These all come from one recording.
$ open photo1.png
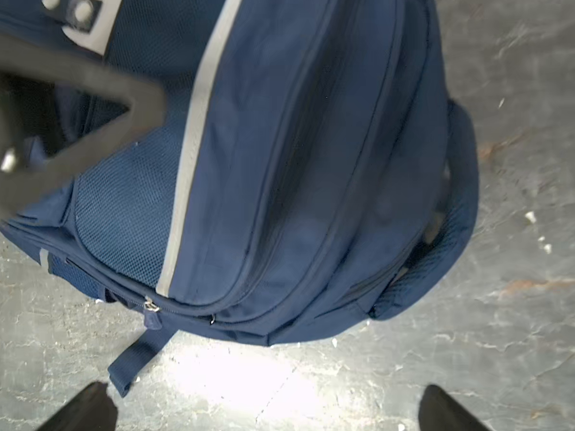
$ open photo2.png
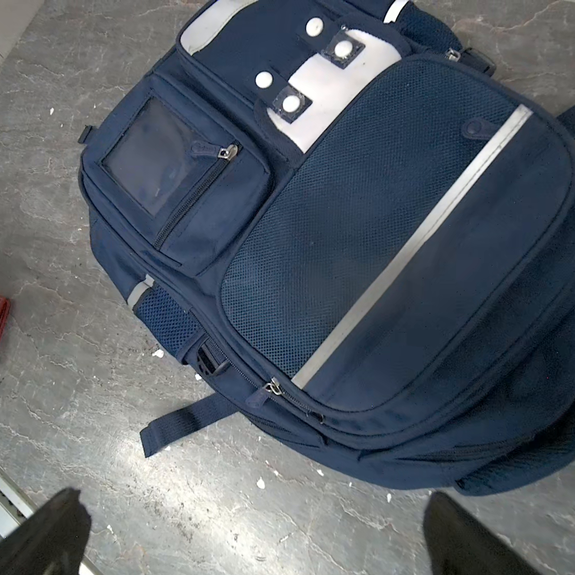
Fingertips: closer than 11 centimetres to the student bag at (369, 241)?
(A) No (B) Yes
(A)

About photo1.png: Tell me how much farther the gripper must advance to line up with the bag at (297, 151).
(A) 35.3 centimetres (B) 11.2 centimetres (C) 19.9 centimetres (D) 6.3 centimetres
(B)

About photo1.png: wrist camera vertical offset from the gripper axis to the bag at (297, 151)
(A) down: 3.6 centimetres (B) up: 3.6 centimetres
(B)

